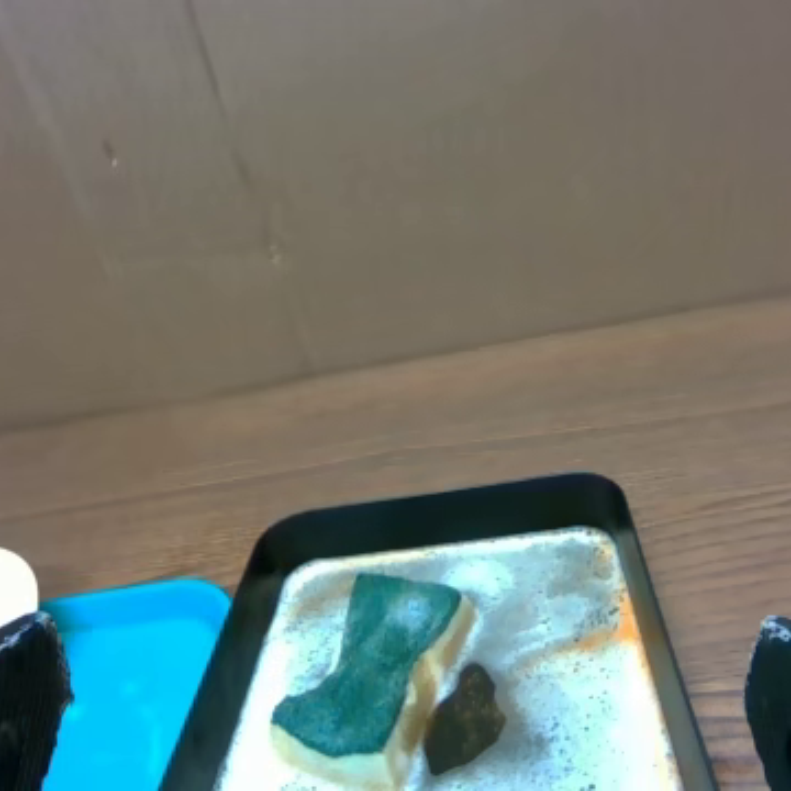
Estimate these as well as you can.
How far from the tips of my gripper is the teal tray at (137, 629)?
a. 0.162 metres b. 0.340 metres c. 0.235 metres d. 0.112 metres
b.
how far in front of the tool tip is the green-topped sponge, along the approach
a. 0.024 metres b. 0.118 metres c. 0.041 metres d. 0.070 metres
b.
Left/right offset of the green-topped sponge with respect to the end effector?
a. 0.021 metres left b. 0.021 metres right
a.
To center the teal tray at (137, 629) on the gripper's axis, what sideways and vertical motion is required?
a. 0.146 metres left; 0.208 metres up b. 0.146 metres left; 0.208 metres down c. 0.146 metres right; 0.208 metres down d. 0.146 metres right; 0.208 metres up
b.
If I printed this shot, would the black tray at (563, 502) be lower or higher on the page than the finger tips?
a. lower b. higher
b.
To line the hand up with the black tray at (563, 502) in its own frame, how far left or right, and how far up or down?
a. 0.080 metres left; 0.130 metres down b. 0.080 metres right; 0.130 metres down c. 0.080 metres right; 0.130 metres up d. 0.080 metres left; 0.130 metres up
b.
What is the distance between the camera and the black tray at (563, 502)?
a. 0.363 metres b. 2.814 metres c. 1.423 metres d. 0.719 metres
a.
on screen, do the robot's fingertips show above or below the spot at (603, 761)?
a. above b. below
a.
